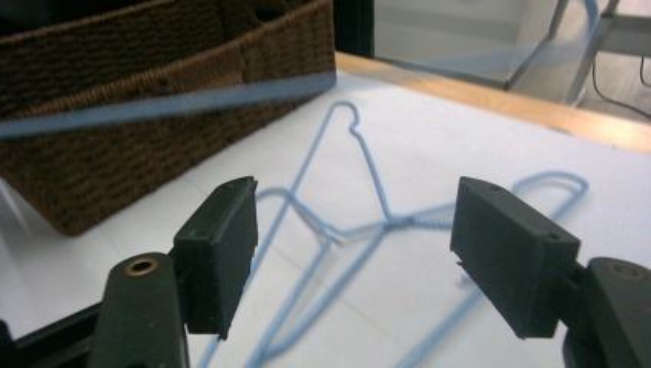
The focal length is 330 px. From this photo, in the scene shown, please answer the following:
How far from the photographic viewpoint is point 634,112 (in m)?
1.483

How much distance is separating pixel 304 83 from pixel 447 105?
18.4 cm

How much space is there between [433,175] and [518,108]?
20.9 cm

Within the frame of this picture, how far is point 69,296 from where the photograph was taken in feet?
0.860

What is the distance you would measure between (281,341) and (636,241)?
27.1 centimetres

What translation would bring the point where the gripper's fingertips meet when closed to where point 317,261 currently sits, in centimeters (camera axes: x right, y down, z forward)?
(-1.5, 5.5, 15.2)

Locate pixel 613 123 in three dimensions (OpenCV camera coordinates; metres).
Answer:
(0.341, -0.071, 0.391)

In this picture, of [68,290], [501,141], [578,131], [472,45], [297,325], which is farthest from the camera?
[472,45]

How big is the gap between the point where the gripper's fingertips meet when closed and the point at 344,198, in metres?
0.203

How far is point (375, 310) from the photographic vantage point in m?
0.229

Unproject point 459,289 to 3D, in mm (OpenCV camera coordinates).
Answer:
(96, 75, 236)

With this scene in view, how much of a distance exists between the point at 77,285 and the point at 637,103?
212.0cm

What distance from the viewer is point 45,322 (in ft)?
0.809

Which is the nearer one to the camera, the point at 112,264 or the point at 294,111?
the point at 112,264

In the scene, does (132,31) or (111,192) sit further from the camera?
(132,31)

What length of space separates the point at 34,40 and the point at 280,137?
0.335m

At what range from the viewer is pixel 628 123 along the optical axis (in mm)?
389

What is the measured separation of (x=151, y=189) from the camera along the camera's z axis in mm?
343

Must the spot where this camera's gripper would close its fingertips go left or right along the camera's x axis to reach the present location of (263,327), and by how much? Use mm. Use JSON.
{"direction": "left", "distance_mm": 51}

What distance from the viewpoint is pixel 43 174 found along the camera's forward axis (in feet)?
0.886

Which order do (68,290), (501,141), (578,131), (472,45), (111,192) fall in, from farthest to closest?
1. (472,45)
2. (578,131)
3. (501,141)
4. (111,192)
5. (68,290)

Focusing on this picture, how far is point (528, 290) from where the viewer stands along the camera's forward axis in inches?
2.77

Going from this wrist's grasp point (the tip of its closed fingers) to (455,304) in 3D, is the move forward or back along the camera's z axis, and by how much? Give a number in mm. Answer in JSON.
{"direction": "forward", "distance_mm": 115}

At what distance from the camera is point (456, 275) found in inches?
9.60

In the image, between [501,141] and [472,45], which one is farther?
[472,45]

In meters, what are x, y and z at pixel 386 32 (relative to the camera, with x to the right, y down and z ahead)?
(0.347, -0.854, 1.886)

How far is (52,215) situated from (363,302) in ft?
0.898
